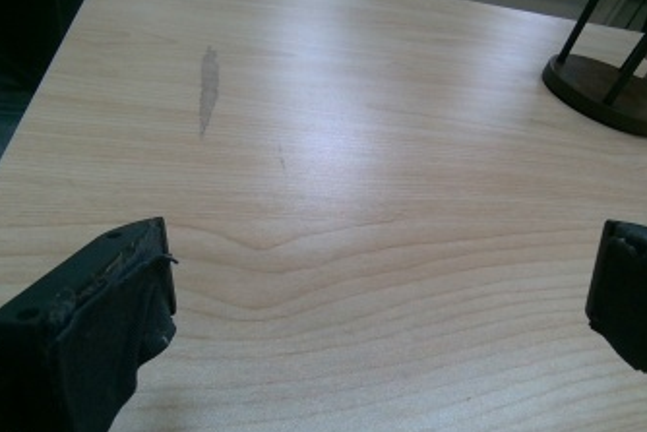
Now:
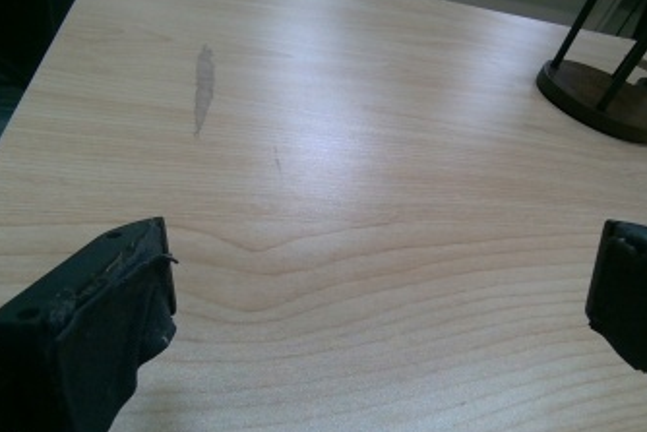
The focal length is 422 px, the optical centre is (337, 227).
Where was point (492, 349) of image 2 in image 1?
[498, 345]
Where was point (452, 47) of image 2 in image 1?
[456, 44]
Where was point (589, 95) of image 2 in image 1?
[596, 90]
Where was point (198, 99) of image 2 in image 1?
[203, 100]
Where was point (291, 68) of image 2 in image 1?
[295, 68]
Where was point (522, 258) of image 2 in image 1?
[527, 254]
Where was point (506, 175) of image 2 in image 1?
[511, 171]
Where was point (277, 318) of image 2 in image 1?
[283, 315]
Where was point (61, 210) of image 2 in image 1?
[69, 211]
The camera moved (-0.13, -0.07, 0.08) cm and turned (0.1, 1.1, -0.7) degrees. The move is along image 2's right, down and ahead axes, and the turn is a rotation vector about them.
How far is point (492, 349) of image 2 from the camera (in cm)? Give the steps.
Match in image 1: (498, 345)
Lens distortion: small
Without the rotation = (498, 345) rotated by (-0.1, -1.1, 0.7) degrees = (487, 347)
Parallax in x = 487 - 492 = -5 px, too small to triangulate
Estimated depth ≈ 14.7 cm
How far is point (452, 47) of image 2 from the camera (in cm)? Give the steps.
Match in image 1: (456, 44)
Lens distortion: small
Without the rotation = (456, 44) rotated by (-0.1, -1.1, 0.7) degrees = (449, 47)
Parallax in x = 449 - 452 = -3 px, too small to triangulate
Estimated depth ≈ 35.4 cm
